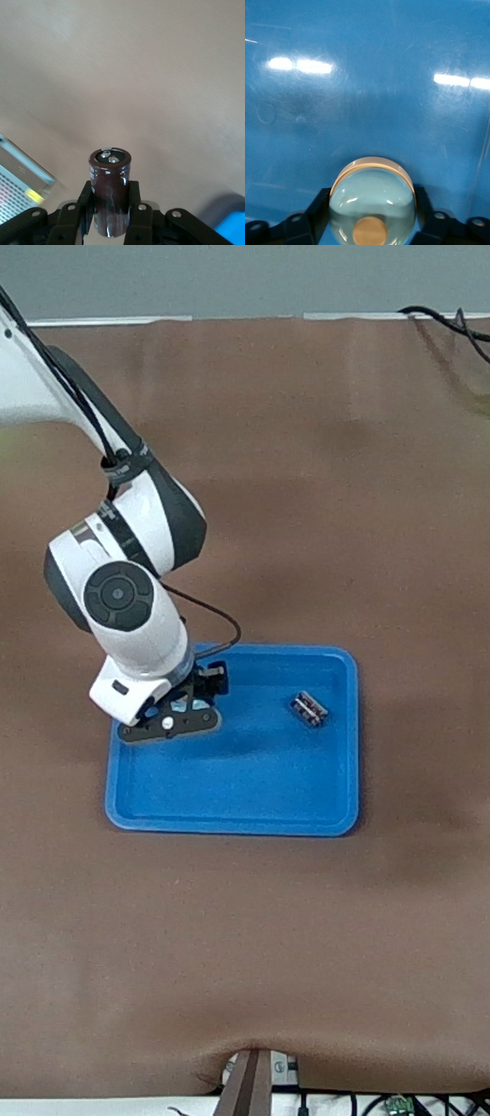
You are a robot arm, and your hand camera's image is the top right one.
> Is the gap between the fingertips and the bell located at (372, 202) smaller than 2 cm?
no
